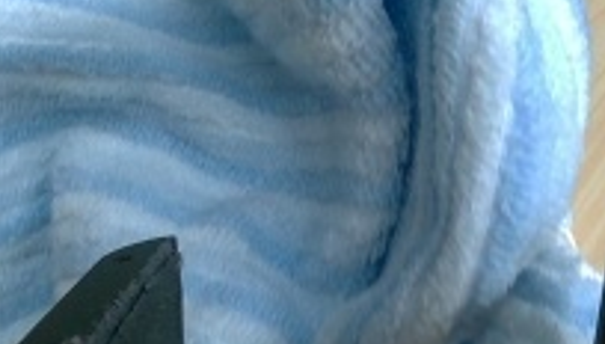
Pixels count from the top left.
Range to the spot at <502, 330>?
around 113mm
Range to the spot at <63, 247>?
around 127mm
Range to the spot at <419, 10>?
around 116mm
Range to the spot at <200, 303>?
around 120mm
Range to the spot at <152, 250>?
around 91mm
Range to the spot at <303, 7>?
around 124mm
